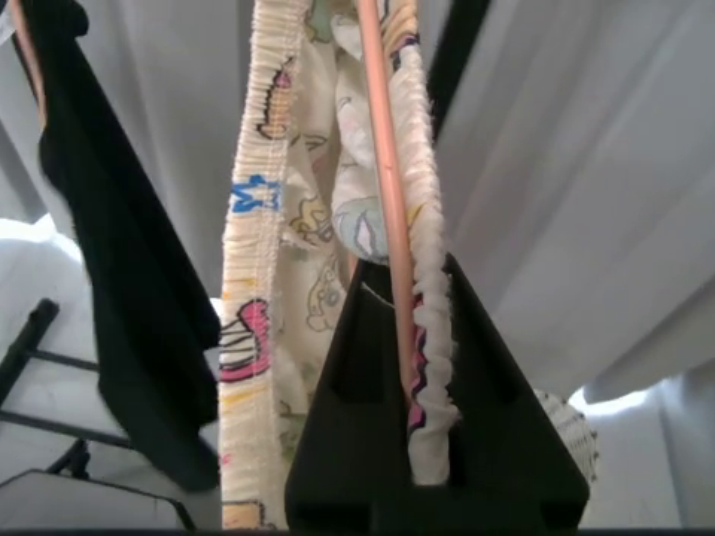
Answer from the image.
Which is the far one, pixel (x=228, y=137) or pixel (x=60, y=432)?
Pixel (x=60, y=432) is farther.
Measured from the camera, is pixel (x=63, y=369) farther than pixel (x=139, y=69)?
yep
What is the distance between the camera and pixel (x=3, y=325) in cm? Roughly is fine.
110 cm.
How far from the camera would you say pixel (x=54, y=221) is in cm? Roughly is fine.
I'd estimate 120 cm.
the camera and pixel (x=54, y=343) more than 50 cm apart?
yep
